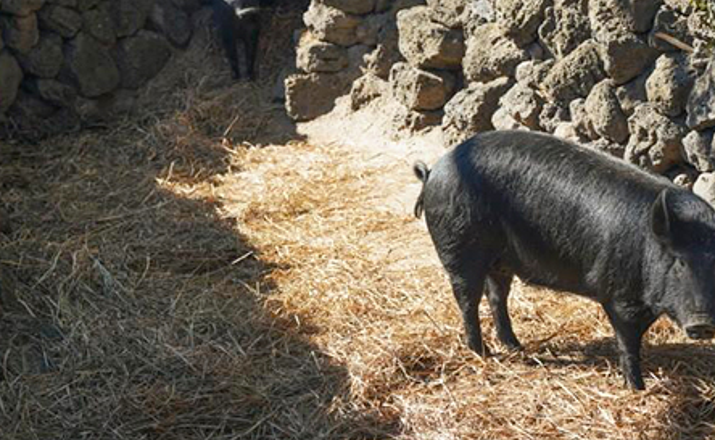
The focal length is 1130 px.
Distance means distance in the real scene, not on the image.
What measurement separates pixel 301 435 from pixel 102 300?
1755 millimetres

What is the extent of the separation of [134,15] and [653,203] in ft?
20.5

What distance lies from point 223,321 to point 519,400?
1636 mm

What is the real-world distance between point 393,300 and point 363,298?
6.3 inches

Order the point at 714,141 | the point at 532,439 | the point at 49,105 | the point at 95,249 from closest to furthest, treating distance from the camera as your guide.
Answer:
1. the point at 532,439
2. the point at 714,141
3. the point at 95,249
4. the point at 49,105

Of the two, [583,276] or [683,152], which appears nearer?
[583,276]

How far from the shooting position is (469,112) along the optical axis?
7722 mm

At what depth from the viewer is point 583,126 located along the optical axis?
21.8 ft

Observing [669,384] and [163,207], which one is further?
[163,207]

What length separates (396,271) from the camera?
20.8 ft

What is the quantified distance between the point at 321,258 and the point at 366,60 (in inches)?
115

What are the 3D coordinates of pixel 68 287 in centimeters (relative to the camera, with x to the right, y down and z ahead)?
(-151, 35, 605)

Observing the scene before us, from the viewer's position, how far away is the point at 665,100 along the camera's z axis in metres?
5.87

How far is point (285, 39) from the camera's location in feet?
32.7

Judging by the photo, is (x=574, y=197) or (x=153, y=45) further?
(x=153, y=45)

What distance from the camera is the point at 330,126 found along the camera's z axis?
29.9ft

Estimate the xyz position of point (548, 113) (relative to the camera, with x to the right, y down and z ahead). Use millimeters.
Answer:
(1186, -661, 6987)

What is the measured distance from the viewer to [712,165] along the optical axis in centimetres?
566

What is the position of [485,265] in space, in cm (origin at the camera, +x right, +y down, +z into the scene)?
(58, 21, 516)

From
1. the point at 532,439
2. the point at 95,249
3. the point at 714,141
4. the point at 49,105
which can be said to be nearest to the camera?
the point at 532,439

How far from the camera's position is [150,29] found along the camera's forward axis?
993 centimetres

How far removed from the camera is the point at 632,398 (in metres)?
4.81

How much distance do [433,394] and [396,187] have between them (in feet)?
9.86
